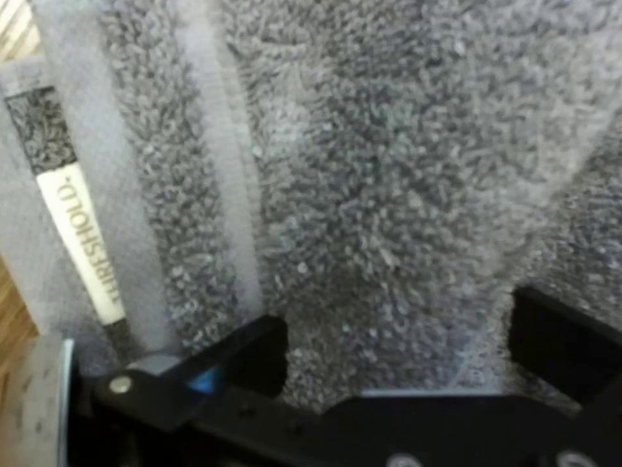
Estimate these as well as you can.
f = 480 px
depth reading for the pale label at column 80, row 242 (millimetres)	115
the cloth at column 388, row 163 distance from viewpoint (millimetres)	118
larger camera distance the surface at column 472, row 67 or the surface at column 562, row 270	surface at column 562, row 270
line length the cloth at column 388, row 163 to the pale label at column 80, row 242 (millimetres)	78
